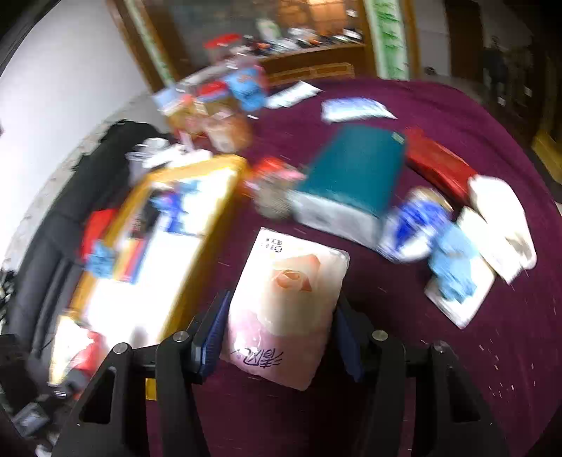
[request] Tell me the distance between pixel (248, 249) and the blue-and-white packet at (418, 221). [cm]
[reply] 17.5 cm
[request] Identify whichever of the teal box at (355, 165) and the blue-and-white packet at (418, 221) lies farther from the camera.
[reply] the teal box
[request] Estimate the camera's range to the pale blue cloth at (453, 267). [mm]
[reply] 113 mm
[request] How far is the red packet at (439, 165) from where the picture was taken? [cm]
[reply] 20.3 cm
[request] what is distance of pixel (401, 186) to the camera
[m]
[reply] 0.229 m
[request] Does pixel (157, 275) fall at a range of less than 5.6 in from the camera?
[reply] no
